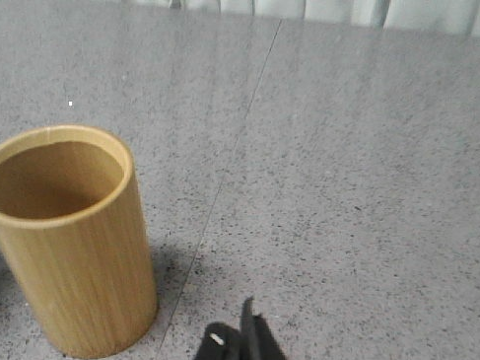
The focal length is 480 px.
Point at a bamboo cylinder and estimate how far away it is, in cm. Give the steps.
Position in the image: (55, 189)
Edge pixels: (30, 130), (135, 341)
Size in pixels = sqrt((135 - 30)**2 + (341 - 130)**2) = 236 px
True size ~ 14.7 cm
Depth = focal length * true size / size in pixels = 480 * 14.7 / 236 = 29.9 cm
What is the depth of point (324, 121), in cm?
50.8
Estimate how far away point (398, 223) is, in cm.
40.6
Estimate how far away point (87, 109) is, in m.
0.52
